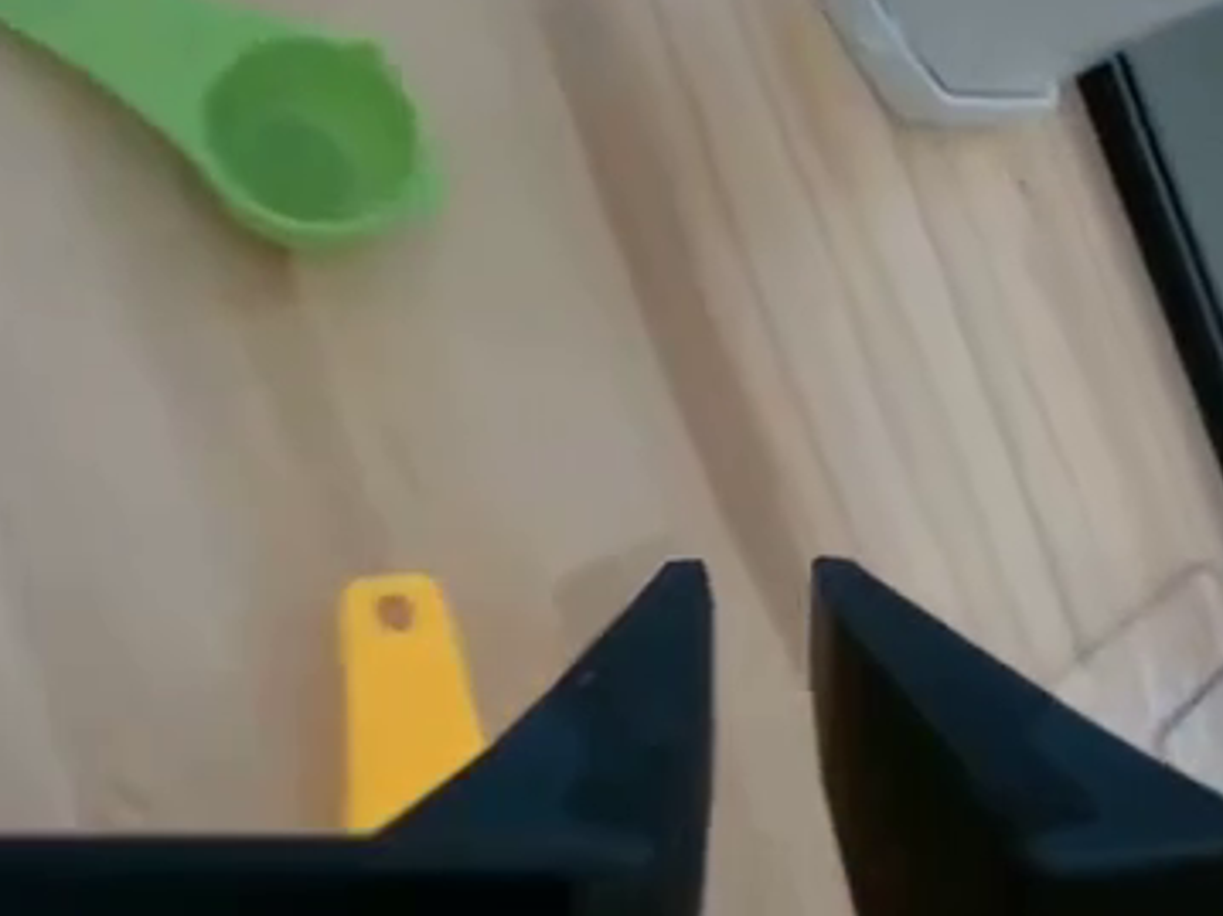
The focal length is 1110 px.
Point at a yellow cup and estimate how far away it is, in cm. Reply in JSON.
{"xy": [396, 692], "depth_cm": 28.7}
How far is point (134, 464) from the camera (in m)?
0.291
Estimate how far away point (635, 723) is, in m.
0.070
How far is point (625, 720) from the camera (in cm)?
7.1
